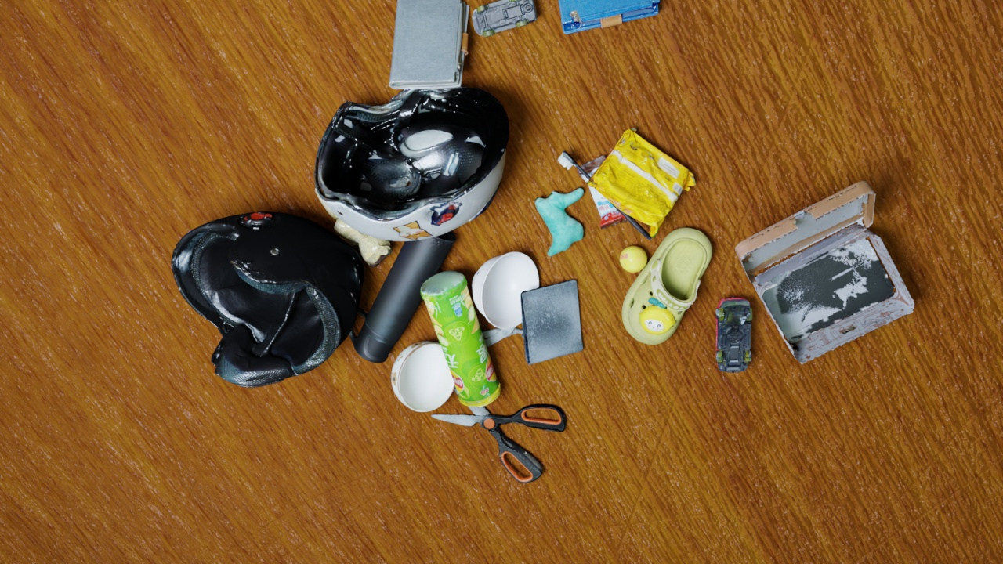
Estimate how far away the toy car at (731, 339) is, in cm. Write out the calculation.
Opposite edges: (734, 297), (734, 372)
Physical size across the view ≈ 11.3 cm
Apparent size = 372 − 297 = 75 px
Focal length ≈ 720 px
Distance = focal length × physical size ÷ apparent size = 720 × 11.3 ÷ 75 = 108.5 cm
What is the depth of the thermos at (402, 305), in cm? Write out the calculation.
Opposite edges: (449, 232), (372, 362)
Physical size across the view ≈ 23.7 cm
Apparent size = √((449 − 372)² + (362 − 232)²) = 151 px
Distance = focal length × physical size ÷ apparent size = 720 × 23.7 ÷ 151 = 113.0 cm
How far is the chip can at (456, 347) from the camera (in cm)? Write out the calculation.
Opposite edges: (438, 272), (486, 405)
Physical size across the view ≈ 21.9 cm
Apparent size = √((486 − 438)² + (405 − 272)²) = 141 px
Distance = focal length × physical size ÷ apparent size = 720 × 21.9 ÷ 141 = 111.8 cm
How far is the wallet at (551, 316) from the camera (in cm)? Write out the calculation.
Opposite edges: (548, 286), (554, 358)
Physical size across the view ≈ 11.2 cm
Apparent size = √((554 − 548)² + (358 − 286)²) = 72 px
Distance = focal length × physical size ÷ apparent size = 720 × 11.2 ÷ 72 = 112.0 cm
